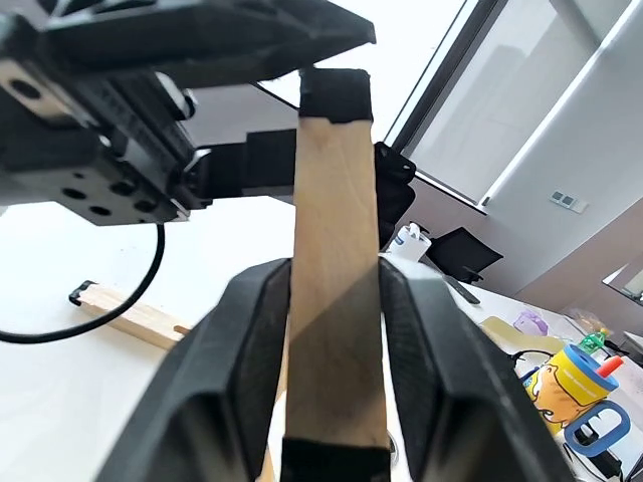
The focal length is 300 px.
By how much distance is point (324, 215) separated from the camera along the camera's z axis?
0.103 meters

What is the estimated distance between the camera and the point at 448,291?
7.0cm

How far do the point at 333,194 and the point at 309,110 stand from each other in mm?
35

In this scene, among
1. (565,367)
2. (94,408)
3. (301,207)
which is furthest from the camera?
(565,367)

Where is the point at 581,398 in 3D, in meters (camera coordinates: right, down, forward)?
(0.386, 0.218, 0.463)

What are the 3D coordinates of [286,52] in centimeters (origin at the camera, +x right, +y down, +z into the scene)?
(-1.2, -5.8, 8.9)

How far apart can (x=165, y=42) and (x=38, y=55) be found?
0.041m

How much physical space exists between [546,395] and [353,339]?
0.567 m

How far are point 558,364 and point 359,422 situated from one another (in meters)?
0.564

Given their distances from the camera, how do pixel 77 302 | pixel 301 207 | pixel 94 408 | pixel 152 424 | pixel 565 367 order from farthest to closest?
1. pixel 565 367
2. pixel 77 302
3. pixel 94 408
4. pixel 301 207
5. pixel 152 424

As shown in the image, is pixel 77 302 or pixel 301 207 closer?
pixel 301 207

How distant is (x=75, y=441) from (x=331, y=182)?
307 millimetres

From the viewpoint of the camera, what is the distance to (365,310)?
91mm

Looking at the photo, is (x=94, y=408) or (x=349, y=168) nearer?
(x=349, y=168)

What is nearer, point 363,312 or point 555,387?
point 363,312

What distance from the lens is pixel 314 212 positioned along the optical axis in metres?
0.104

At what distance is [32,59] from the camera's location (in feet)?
0.300

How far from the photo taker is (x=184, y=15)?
3.37 inches

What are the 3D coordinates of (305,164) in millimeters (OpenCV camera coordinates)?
(-7, -32, 106)

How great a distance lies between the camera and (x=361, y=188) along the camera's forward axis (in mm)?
107

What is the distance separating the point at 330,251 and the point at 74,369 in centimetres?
32.9

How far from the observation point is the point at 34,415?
0.245 metres

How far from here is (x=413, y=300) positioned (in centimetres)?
6.8
